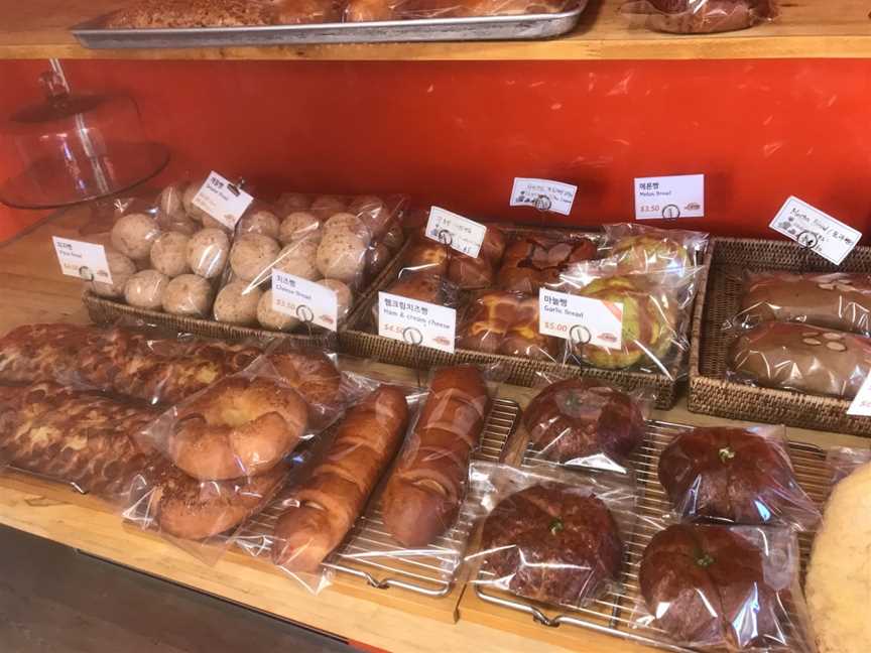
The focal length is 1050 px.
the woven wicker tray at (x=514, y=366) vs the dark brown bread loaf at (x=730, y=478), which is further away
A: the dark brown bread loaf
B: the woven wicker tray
B: the woven wicker tray
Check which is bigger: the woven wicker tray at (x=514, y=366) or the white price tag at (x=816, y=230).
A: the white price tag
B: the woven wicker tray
B: the woven wicker tray
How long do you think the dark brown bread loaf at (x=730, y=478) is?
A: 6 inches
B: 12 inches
A: 6 inches
